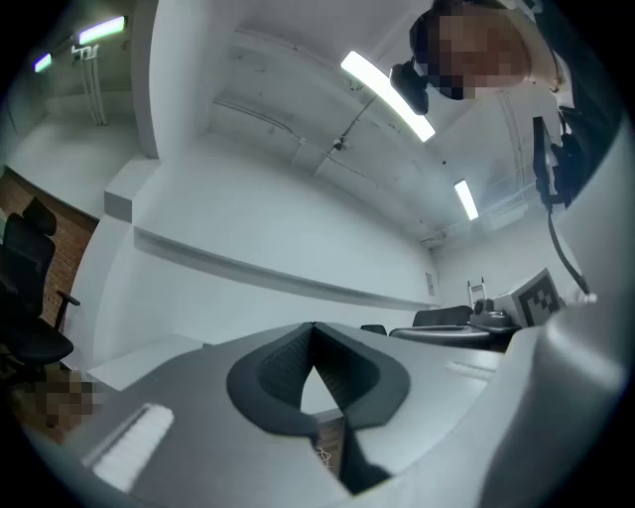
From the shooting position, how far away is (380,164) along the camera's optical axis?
1.992m

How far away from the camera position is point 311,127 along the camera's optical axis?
1633 millimetres

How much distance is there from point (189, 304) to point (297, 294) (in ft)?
3.408

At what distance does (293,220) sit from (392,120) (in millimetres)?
1799

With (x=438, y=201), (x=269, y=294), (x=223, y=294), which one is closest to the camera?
(x=223, y=294)

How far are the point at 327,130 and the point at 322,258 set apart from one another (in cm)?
167.8

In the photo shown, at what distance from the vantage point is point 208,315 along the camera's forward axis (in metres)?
1.073

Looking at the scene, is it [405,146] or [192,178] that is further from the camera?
[405,146]

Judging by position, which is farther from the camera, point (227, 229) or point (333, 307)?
point (333, 307)

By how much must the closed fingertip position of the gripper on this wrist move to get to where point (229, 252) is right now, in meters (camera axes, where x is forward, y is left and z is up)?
(1.111, 0.768, 0.045)

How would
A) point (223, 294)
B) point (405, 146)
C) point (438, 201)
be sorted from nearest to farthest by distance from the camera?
point (223, 294) < point (405, 146) < point (438, 201)

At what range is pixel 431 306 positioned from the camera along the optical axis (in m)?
2.795

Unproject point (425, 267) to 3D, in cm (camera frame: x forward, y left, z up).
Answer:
(317.2, -266.1, -38.6)

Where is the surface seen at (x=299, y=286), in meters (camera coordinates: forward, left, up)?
(1.616, 0.183, -0.382)

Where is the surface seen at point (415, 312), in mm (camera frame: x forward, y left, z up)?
(2563, -1988, -1212)

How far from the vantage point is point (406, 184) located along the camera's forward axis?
221.6 centimetres

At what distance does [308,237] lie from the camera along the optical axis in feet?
5.687

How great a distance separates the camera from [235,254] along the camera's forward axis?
1245 millimetres

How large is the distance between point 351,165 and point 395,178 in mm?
770

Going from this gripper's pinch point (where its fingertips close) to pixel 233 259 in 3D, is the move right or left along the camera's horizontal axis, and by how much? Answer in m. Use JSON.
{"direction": "left", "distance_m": 0.734}

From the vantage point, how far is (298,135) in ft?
5.497

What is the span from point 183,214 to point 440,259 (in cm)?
528.4

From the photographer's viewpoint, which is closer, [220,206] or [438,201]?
[220,206]

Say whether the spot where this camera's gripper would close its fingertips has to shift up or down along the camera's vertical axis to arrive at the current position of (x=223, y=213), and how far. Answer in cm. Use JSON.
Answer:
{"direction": "up", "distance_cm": 42.3}

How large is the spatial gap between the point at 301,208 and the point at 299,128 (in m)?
1.112

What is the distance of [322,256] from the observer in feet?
5.719

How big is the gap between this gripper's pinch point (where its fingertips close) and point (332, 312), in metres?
1.734
